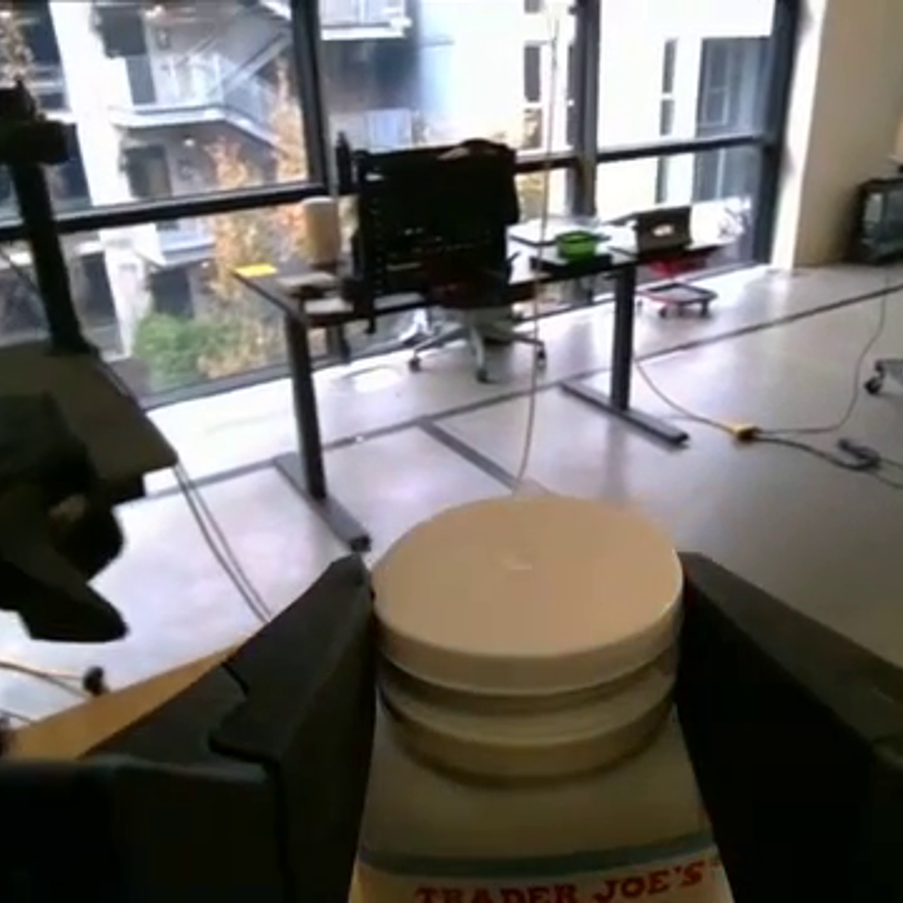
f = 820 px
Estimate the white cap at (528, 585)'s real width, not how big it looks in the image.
About 3.5 centimeters
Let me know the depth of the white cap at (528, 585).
About 9.3 centimeters
